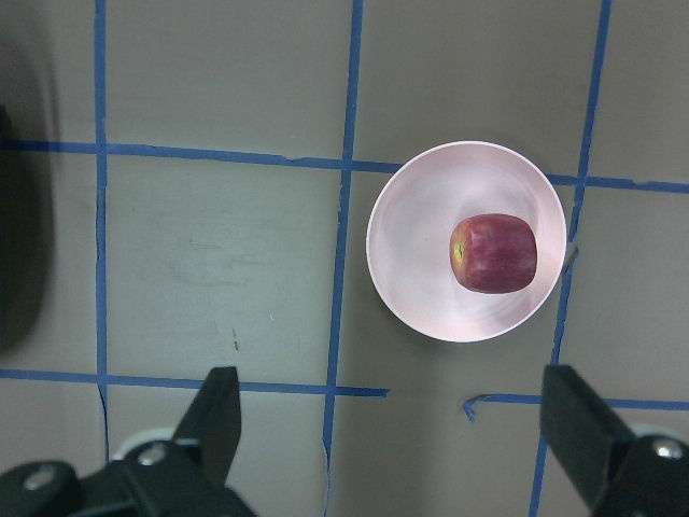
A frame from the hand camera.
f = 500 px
The photo places the point at (509, 332) at a depth of 20.8 inches.
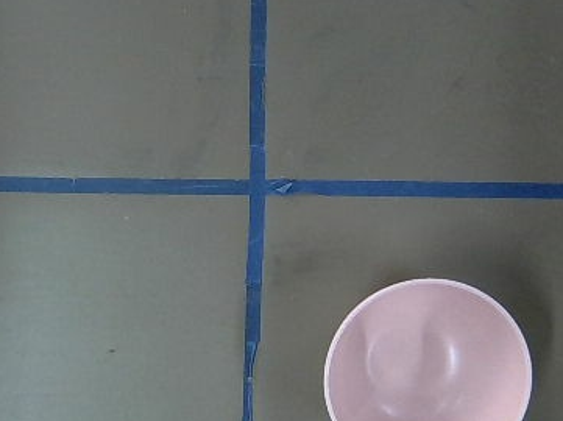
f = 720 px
The photo places the point at (309, 88) at a depth of 18.1 inches.
